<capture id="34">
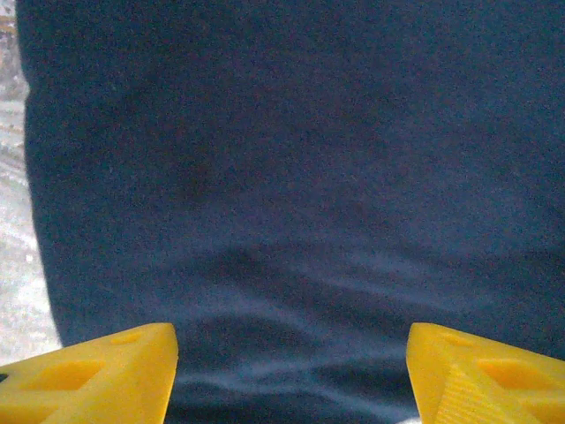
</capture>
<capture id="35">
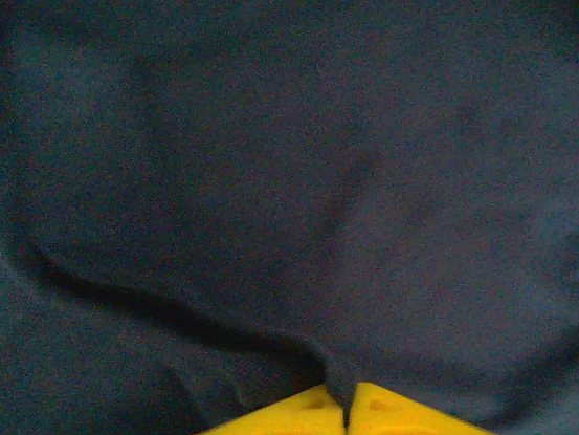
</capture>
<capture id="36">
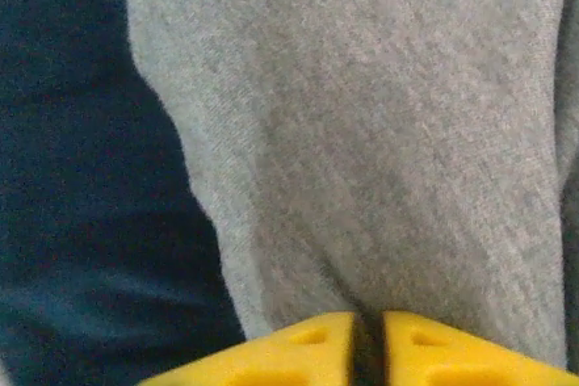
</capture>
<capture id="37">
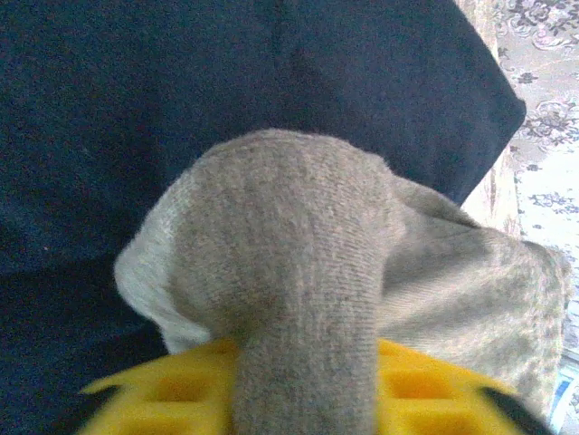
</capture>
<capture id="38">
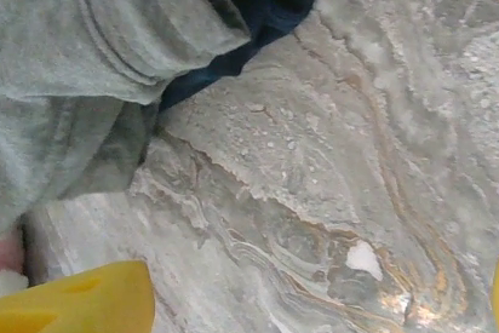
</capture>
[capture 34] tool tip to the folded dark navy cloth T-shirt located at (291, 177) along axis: 54 millimeters
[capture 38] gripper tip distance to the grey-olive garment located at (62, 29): 163 millimeters
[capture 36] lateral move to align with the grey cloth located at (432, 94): 12 millimeters right
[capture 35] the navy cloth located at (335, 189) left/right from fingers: 4 millimeters left
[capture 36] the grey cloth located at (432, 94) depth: 96 millimeters
